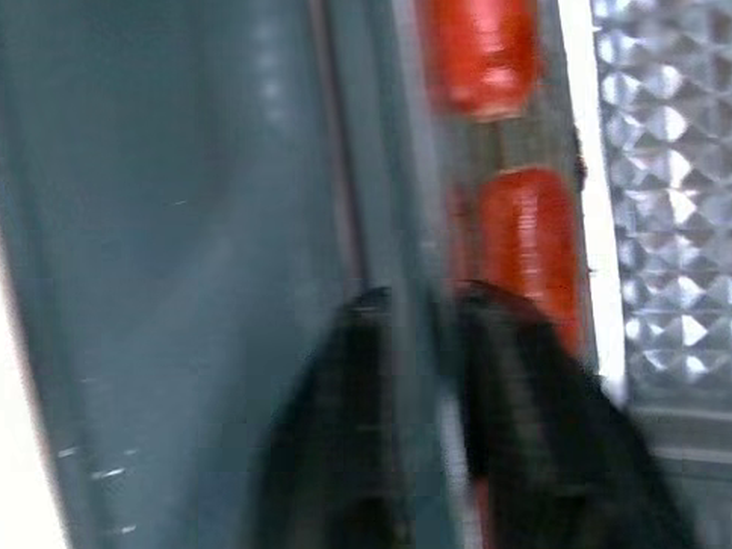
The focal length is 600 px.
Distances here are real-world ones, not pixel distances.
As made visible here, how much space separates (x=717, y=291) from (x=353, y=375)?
195 millimetres

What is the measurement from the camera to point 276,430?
70mm

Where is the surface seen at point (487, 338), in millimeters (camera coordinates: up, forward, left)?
(-8, 76, -15)

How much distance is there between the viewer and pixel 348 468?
62 mm

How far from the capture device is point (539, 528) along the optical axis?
0.061 meters

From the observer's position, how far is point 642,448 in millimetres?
64

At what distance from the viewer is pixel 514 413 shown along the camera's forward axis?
6.7 cm

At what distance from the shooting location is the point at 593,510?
0.058m

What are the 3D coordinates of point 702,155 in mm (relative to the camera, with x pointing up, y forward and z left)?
(43, 209, -122)

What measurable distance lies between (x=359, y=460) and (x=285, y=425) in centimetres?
1.1

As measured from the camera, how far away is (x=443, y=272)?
9.0 centimetres

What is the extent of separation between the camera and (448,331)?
3.29 inches
